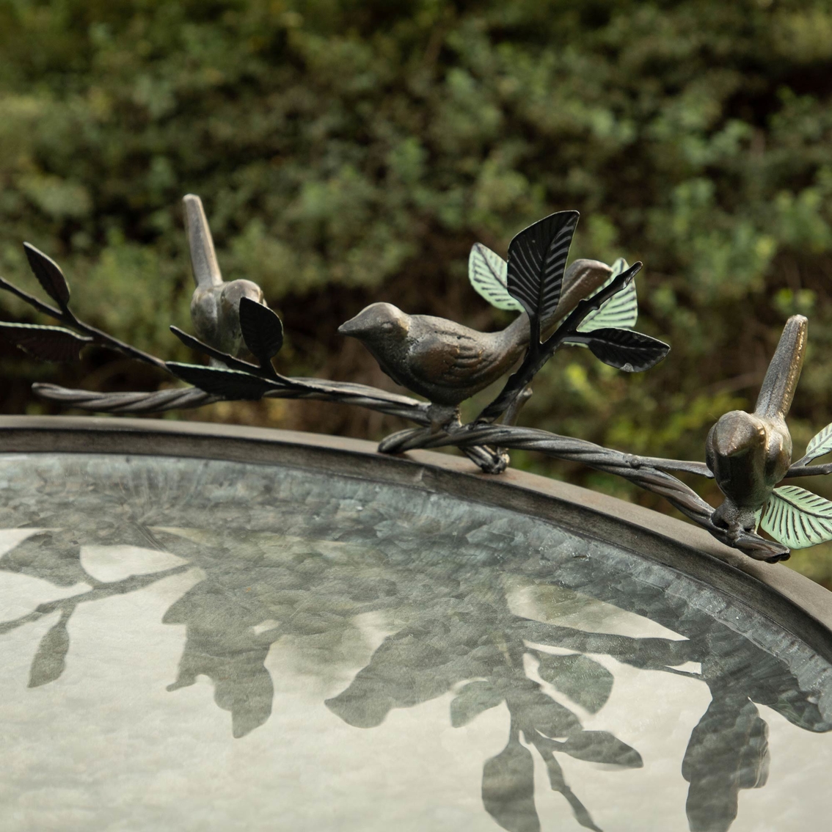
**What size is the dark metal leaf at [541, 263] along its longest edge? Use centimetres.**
3.9

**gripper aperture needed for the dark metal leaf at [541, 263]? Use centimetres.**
2.1

